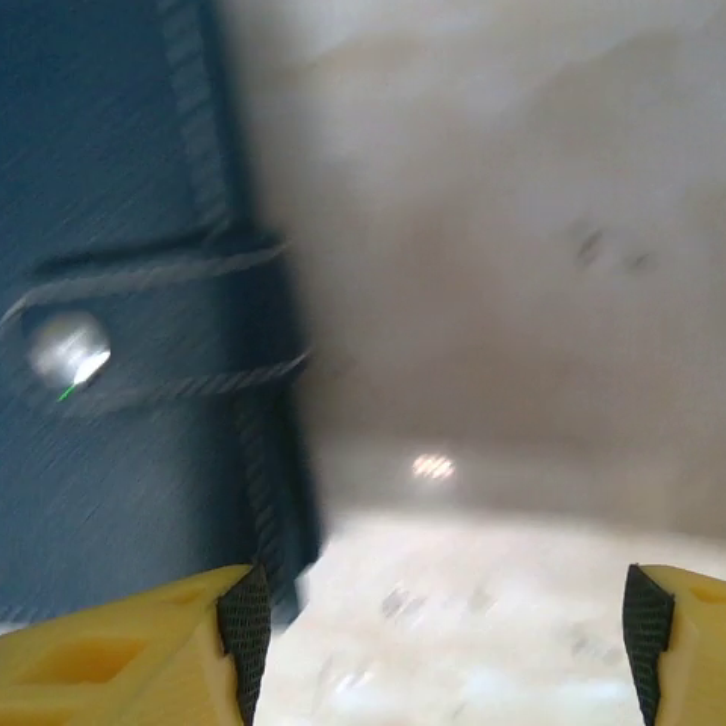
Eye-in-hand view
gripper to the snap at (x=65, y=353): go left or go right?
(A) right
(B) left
(B)

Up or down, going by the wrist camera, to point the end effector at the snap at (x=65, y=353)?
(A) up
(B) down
(A)

